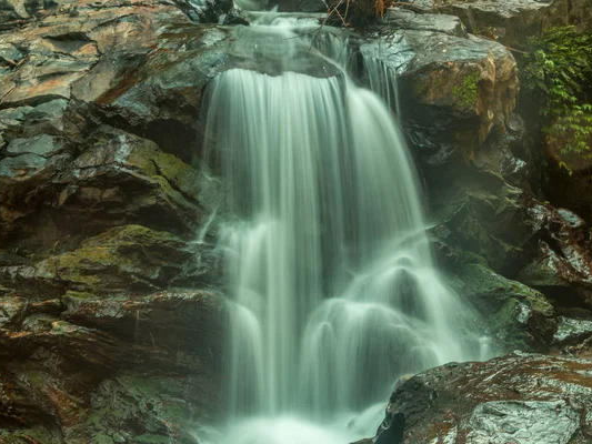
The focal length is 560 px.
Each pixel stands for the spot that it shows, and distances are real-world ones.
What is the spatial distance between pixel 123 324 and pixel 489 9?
854 centimetres

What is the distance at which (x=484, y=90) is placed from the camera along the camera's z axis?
26.3ft

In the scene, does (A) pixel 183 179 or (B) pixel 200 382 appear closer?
(B) pixel 200 382

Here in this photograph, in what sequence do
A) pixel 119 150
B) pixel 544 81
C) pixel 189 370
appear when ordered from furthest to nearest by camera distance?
pixel 544 81, pixel 119 150, pixel 189 370

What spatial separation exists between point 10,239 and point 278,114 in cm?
377

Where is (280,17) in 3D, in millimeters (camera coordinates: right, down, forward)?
(-280, -3678, 9989)

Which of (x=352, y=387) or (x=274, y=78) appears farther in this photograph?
(x=274, y=78)

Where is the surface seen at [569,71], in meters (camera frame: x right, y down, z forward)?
(4.72, -2.60, 9.70)

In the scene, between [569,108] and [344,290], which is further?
[569,108]

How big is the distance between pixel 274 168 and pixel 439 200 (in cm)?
250

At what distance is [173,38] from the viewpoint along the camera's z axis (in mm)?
8481

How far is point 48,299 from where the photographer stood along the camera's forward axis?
5433 mm

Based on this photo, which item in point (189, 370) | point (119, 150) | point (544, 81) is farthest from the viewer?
point (544, 81)

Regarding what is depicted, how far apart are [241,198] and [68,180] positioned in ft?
6.98

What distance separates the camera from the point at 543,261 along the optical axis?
7846mm

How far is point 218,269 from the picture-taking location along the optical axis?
6.37 meters

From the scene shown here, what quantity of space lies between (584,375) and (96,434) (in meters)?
4.08

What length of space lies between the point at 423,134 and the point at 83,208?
4.78 metres

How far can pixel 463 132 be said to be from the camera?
811 cm

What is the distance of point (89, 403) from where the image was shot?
5.20 meters

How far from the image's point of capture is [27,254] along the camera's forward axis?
6.56 metres

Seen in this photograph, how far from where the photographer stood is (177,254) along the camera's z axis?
6246 mm

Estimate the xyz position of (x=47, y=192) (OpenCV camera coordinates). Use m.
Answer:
(-3.03, -0.36, 6.74)
